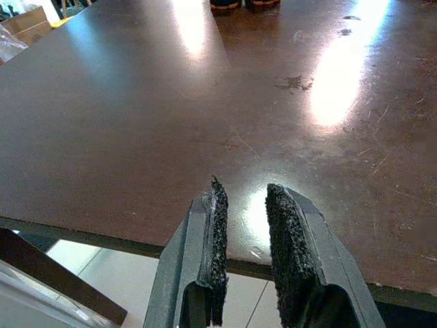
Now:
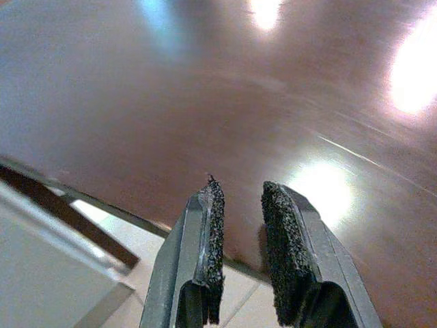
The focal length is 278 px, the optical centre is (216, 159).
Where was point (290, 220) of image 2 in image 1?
on the gripper
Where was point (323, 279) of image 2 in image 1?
on the gripper
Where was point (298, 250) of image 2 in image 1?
on the gripper
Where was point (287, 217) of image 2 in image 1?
on the gripper
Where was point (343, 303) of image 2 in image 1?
on the gripper
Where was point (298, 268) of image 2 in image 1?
on the gripper
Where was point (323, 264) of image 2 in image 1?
on the gripper
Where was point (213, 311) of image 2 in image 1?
on the gripper
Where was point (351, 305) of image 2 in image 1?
on the gripper
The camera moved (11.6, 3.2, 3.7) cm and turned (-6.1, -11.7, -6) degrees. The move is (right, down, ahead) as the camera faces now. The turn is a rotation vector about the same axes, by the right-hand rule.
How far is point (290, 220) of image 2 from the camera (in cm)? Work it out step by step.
Same point in image 1: it moves with the camera, so can't triangulate
Depth by eye ≈ 7.8 cm
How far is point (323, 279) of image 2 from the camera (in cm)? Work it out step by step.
Same point in image 1: it moves with the camera, so can't triangulate
Depth by eye ≈ 7.1 cm
